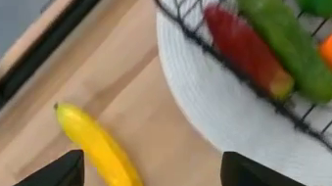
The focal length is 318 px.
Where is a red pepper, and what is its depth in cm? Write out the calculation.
Position in the image: (245, 49)
Edges: (205, 12), (290, 92)
Span in the image = √((290 - 205)² + (92 - 12)²) = 117 px
Physical span ≈ 12.5 cm
Distance = focal length · physical span / span in the image = 318 · 12.5 / 117 = 34.0 cm
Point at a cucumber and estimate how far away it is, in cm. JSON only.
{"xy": [283, 28], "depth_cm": 31.7}
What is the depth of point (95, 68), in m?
0.385
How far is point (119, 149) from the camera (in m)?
0.358
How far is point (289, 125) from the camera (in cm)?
35.0
